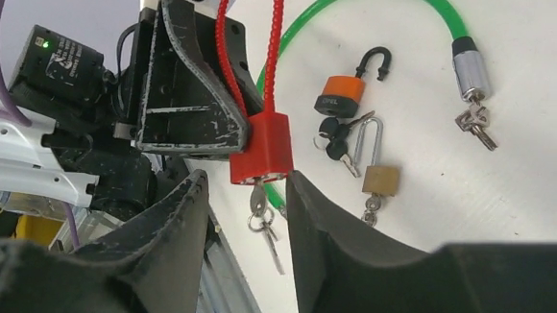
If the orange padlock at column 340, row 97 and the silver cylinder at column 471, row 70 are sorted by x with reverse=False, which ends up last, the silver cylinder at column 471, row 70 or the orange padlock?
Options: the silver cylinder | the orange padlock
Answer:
the silver cylinder
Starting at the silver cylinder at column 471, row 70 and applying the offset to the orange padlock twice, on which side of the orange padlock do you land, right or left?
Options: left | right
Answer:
left
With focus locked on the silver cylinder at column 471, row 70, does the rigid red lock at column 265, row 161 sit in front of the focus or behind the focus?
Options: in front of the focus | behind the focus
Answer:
in front of the focus
